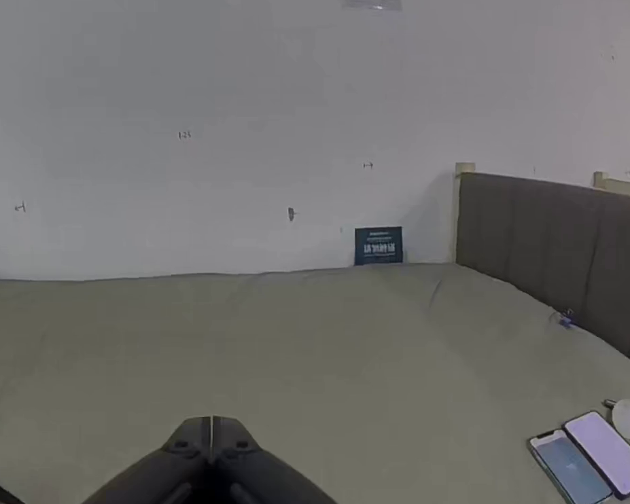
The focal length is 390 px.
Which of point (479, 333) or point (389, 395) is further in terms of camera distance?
point (479, 333)

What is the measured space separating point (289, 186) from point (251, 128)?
226 millimetres

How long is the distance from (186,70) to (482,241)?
3.517 feet

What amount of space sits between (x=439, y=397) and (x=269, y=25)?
116.7 cm

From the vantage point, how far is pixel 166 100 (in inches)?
44.19

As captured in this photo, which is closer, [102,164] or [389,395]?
[389,395]

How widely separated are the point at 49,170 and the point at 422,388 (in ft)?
4.206

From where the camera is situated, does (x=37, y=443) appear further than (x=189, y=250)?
No

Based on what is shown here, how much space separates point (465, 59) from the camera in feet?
4.257

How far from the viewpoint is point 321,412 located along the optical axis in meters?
0.538

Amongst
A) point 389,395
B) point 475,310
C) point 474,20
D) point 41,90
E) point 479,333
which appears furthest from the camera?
point 474,20

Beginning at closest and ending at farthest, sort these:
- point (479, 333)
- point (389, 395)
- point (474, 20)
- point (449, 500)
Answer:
point (449, 500)
point (389, 395)
point (479, 333)
point (474, 20)

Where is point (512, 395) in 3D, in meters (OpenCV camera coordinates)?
(0.328, 0.222, 0.556)

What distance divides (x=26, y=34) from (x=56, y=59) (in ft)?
0.573

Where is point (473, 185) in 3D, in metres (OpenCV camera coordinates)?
(0.524, -0.211, 1.208)

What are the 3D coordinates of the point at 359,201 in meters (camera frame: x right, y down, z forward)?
(0.157, -0.172, 1.330)

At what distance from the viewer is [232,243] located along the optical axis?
4.168 feet

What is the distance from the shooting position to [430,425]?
0.508 m

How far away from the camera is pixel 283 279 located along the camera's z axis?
115.9 centimetres

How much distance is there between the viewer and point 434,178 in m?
1.368

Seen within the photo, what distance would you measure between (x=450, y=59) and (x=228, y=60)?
2.629 feet

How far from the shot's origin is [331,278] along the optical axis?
1163 mm

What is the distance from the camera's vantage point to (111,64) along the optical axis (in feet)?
3.447
